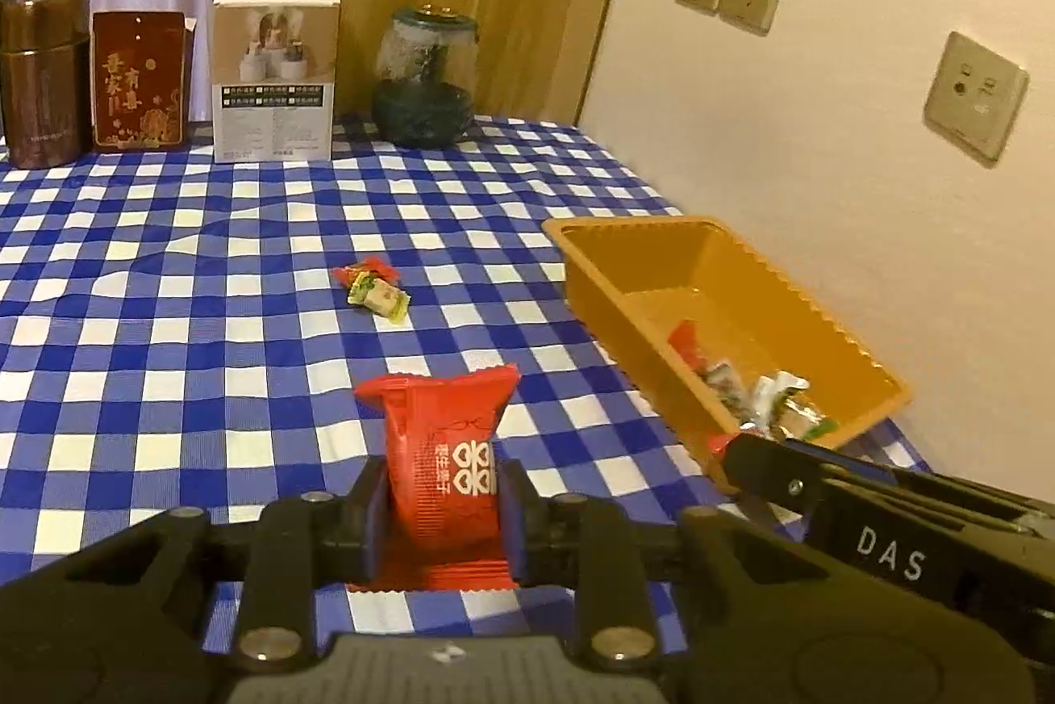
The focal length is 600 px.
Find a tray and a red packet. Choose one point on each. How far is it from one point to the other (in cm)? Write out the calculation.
Tray: pixel (632, 266), depth ≈ 51.6 cm
Red packet: pixel (439, 459), depth ≈ 14.4 cm
Gap across the image ≈ 18.8 cm
Depth gap = 51.6 − 14.4 = 37.2 cm
Straight-line distance = √(gap across the image² + depth gap²) = √(18.8² + 37.2²) = 41.7 cm
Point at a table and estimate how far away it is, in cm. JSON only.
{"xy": [60, 330], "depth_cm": 37.2}
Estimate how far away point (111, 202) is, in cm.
51.9
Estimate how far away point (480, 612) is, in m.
0.273
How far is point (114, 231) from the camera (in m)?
0.483
